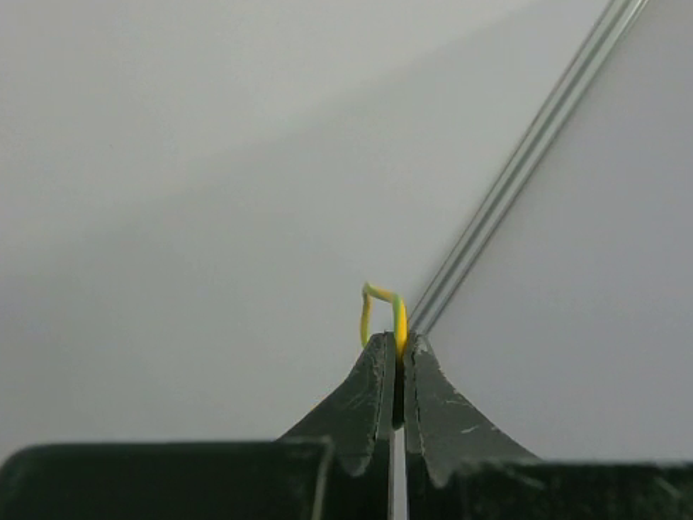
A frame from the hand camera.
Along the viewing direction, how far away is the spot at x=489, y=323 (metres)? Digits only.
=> 0.765
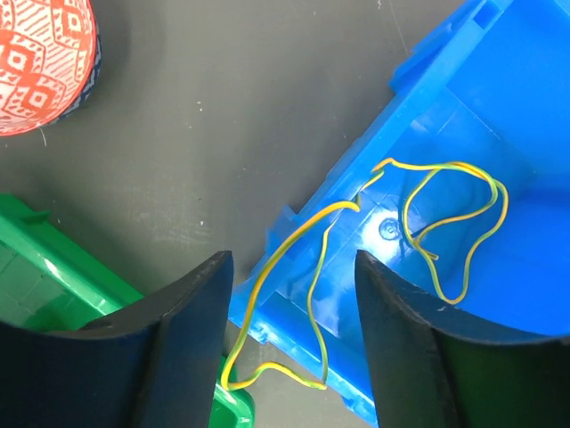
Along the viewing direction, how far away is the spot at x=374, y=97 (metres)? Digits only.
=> 0.264
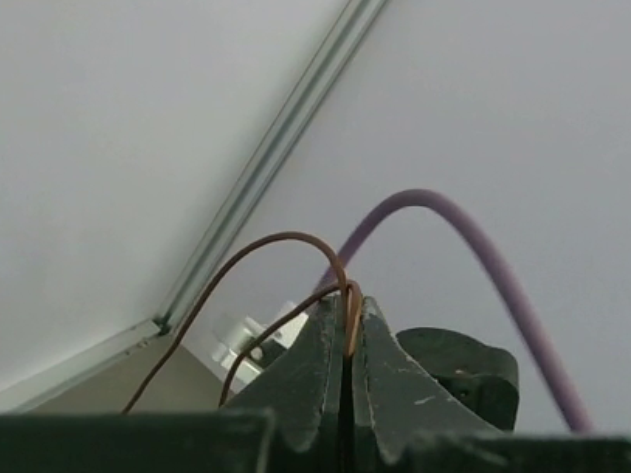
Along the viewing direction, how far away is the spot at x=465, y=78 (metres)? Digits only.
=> 0.636
